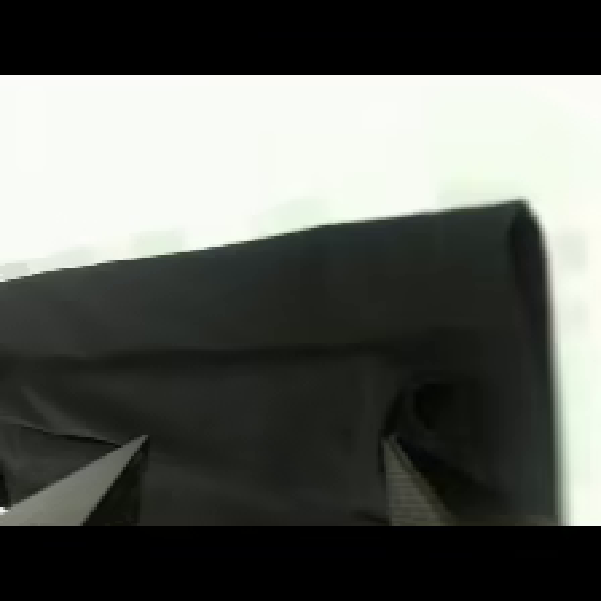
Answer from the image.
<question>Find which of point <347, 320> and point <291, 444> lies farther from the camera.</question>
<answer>point <291, 444></answer>
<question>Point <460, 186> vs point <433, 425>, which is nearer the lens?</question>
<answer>point <460, 186></answer>
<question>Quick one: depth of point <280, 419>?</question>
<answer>about 244 mm</answer>
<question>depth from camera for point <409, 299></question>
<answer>about 195 mm</answer>
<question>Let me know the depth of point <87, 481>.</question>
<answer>about 155 mm</answer>
